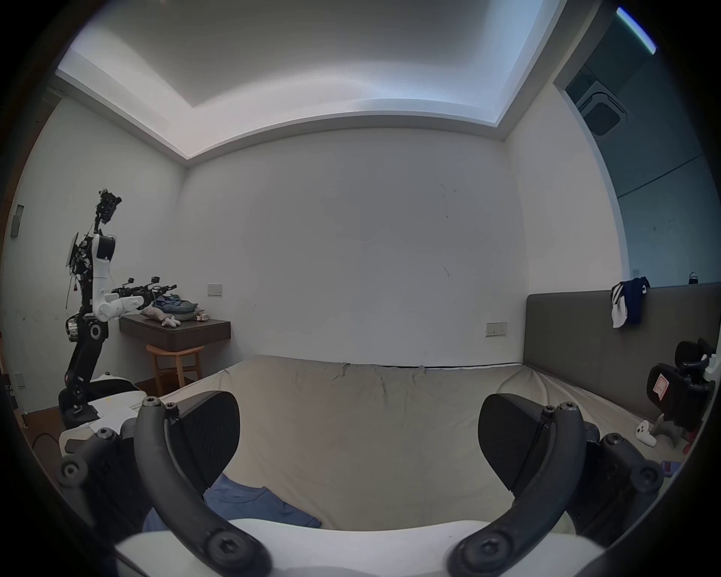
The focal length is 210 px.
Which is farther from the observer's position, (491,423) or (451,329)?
(451,329)

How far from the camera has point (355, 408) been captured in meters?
0.80

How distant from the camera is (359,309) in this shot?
140.9cm

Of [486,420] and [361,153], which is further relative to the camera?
[361,153]

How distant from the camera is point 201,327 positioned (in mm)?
1180

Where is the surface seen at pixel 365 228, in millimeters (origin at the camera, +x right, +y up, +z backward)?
(32, 415, -1425)

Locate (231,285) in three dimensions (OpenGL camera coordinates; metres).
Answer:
(-1.032, 0.032, -1.513)

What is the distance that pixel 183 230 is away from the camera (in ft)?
5.25

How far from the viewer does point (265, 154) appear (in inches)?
60.43

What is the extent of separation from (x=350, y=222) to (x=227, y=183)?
1.26 m

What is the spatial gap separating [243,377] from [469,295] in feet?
4.88

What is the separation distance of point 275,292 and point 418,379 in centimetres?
112.0

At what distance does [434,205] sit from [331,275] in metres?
0.88

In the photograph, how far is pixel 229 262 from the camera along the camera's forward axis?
152.2 centimetres

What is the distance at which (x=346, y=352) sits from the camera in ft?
4.62

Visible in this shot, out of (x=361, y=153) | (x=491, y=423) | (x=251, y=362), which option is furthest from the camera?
(x=361, y=153)

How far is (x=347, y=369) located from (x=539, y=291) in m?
1.42

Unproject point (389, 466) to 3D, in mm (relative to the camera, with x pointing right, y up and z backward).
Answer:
(80, -488, -455)

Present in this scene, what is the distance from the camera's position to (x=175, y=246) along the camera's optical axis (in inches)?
63.29

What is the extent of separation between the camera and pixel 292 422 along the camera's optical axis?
65.6cm

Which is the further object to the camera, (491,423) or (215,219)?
(215,219)

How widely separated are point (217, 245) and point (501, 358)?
2.42 metres

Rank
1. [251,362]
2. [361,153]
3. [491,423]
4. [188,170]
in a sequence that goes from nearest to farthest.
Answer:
1. [491,423]
2. [251,362]
3. [361,153]
4. [188,170]
